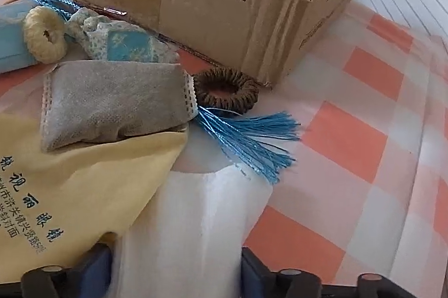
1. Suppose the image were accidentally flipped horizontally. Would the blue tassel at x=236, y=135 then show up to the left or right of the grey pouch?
left
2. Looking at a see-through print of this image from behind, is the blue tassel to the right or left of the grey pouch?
left
